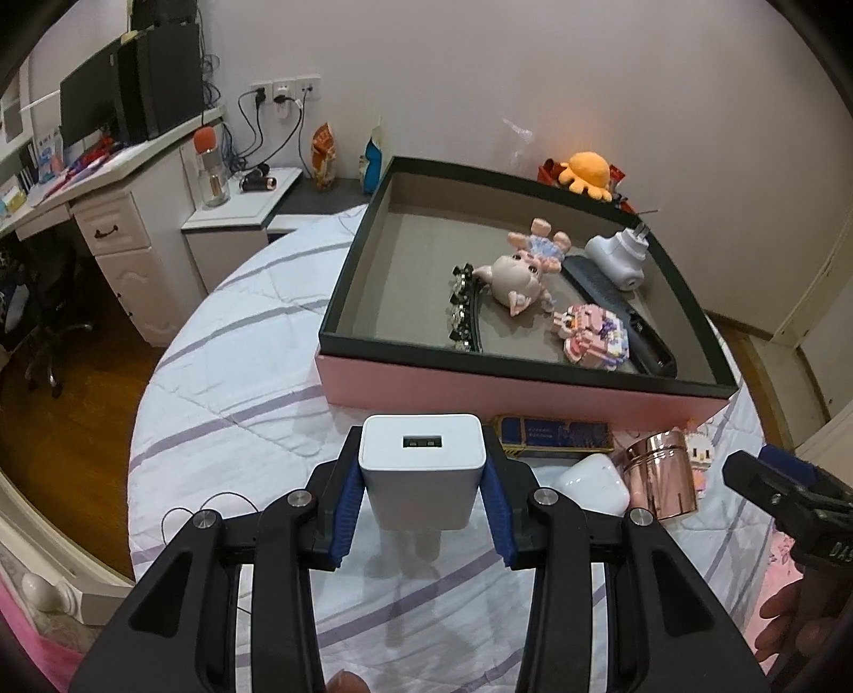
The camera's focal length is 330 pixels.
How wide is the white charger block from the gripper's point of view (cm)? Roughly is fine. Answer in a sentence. My estimate is 4 centimetres.
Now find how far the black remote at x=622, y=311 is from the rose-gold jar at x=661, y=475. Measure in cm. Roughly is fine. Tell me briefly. Estimated: 15 centimetres.
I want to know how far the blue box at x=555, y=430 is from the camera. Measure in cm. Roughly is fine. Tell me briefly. Maybe 18 centimetres.
